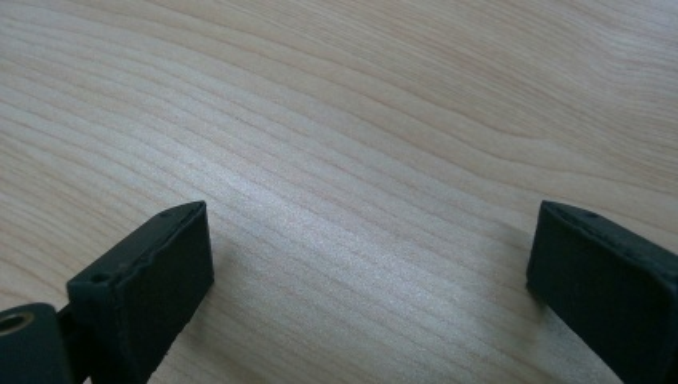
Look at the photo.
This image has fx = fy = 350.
In camera coordinates, the surface at 216,247 has a depth of 101mm.
The camera depth at the surface at 139,74 is 126mm.
Judging by eye, the surface at 411,141 is 114mm from the camera.
Weighing the surface at 253,255 against the surface at 507,53 for camera distance, the nearer is the surface at 253,255.
The camera depth at the surface at 283,319 is 94mm.
The camera is separated from the surface at 307,221 by 104mm.
